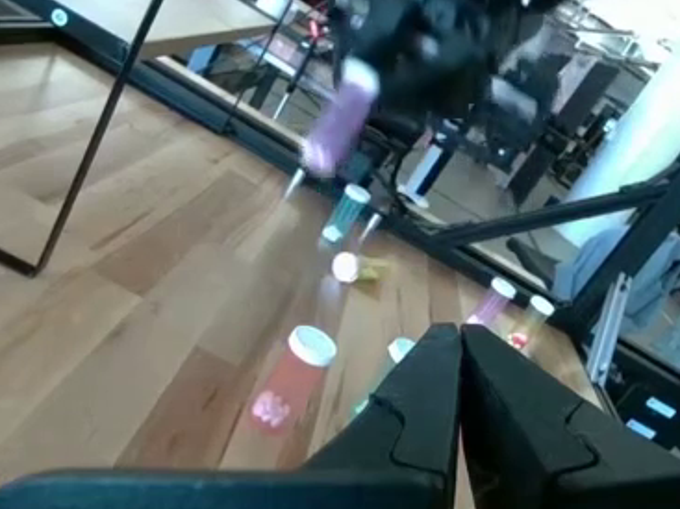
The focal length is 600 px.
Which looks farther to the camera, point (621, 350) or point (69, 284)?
point (621, 350)

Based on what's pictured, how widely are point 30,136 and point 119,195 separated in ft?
0.277

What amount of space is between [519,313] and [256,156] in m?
0.386

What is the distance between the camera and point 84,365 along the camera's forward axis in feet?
1.088

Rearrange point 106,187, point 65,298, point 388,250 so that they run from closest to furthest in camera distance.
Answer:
point 65,298
point 106,187
point 388,250

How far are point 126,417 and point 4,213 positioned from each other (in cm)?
17.1

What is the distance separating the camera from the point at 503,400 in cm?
7.5

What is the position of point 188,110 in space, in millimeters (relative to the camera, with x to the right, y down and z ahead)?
(-178, -172, 739)

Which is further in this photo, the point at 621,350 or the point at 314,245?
the point at 621,350

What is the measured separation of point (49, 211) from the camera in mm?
428

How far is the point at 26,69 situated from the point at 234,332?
0.373 metres

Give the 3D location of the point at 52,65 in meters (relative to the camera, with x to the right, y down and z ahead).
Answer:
(-0.293, -0.195, 0.652)

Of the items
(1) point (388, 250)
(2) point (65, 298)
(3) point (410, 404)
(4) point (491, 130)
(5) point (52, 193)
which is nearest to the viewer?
(3) point (410, 404)

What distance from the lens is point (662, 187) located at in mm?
698

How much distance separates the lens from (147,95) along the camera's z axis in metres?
0.728

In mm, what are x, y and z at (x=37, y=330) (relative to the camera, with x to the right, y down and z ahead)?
(-158, 40, 337)

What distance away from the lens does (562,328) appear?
0.781m

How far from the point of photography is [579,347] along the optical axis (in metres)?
0.769

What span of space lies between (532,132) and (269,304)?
0.233 meters

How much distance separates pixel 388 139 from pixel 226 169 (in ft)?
0.641

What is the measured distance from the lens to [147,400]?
33.2cm

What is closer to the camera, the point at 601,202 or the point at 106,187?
the point at 106,187

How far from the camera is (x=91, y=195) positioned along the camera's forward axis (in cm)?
47.4
